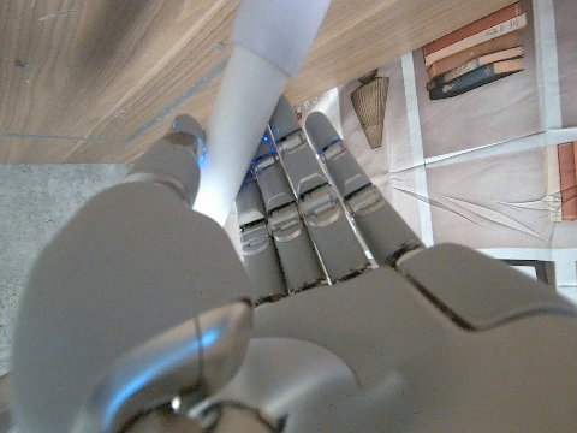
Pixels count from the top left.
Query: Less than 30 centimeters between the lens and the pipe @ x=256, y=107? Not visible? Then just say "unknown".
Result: yep
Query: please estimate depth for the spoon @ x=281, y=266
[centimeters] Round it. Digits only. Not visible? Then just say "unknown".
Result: unknown
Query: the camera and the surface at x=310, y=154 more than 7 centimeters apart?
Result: yep
